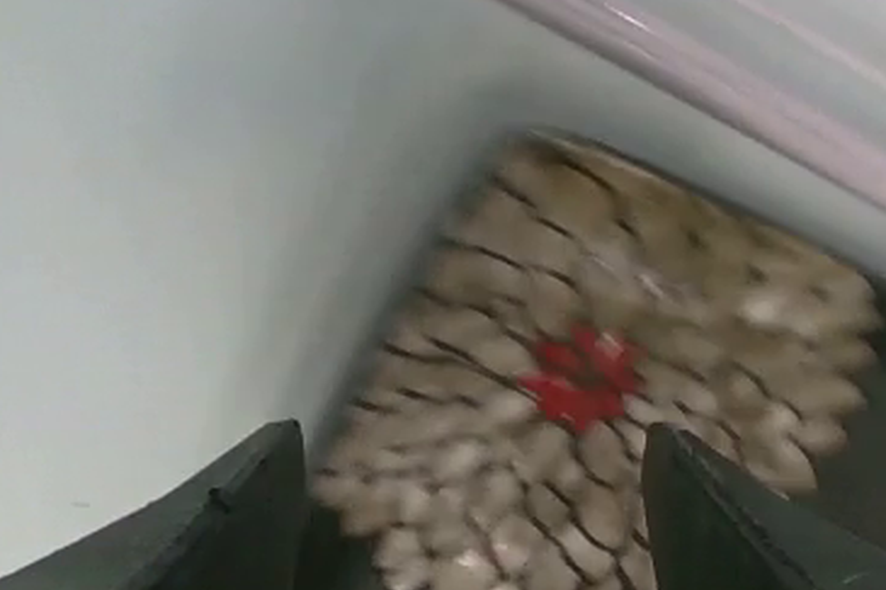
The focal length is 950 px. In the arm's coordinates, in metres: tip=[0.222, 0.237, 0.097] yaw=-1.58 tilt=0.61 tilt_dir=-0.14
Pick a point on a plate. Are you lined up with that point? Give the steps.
Plate: pixel (663, 358)
Going straight down, the gripper lands at: (452, 335)
Error right in the picture ≈ 0.049 m
Error up in the picture ≈ -0.011 m
Picture right, in the arm's axes = (cos(yaw), sin(yaw)) = (cos(-1.58), sin(-1.58)) = (-0.009, -1.000)
Picture up, in the arm's axes = (-sin(yaw), cos(yaw)) = (1.000, -0.009)
Move = error right * picture right + error up * picture up = 0.049 * (-0.009, -1.000) + (-0.011) * (1.000, -0.009) = (-0.011, -0.049) m
Goal = tip + move = (0.222, 0.237) + (-0.011, -0.049) = (0.211, 0.188) m
Length of the move = sqrt((-0.011)^2 + (-0.049)^2) = 0.050 m
Lined up (within 0.02 m)? 0.050 >= 0.02, so no
